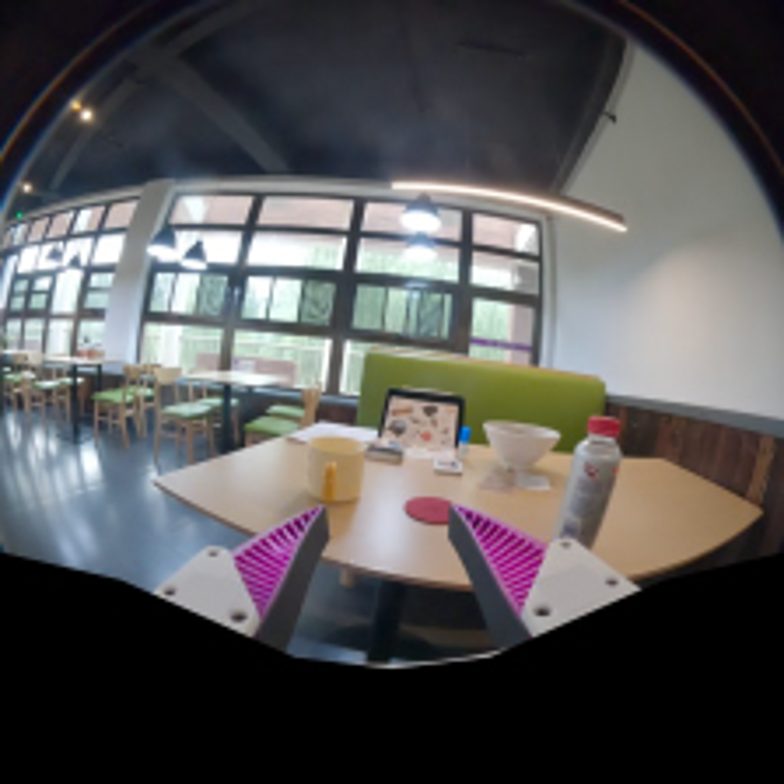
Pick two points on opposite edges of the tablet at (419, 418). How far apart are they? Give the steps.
Actual span: about 23.0 cm
Edge pixels: (384, 414), (461, 424)
Apparent span = sqrt((461 - 384)^2 + (424 - 414)^2) = 78 px
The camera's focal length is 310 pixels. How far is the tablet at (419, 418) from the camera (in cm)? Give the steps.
Distance = focal length * actual span / apparent span = 310 * 23.0 / 78 = 91.4 cm
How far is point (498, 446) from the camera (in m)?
0.641
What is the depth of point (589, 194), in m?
1.670
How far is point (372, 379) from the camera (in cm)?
148.7
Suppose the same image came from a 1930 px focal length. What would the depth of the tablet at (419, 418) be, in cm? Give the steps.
Distance = focal length * actual span / apparent span = 1930 * 23.0 / 78 = 569.1 cm
